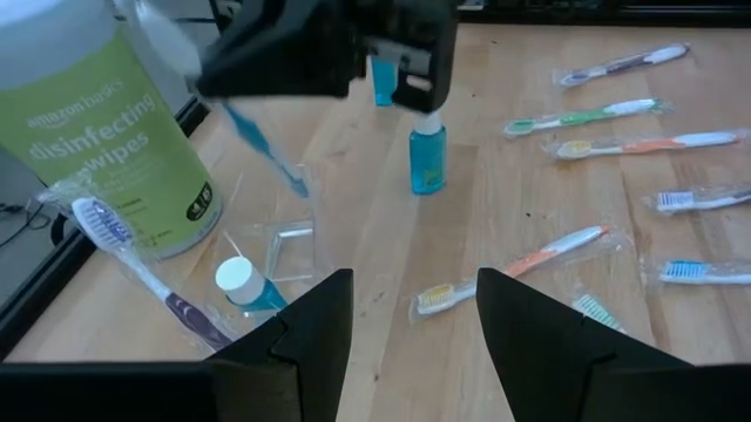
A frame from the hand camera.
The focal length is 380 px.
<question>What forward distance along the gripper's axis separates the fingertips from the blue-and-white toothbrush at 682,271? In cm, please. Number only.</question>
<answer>15.8</answer>
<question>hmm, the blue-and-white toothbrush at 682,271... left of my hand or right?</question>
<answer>right</answer>
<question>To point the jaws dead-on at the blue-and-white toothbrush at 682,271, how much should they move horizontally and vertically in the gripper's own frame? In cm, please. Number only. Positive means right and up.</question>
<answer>[22.0, -8.2]</answer>
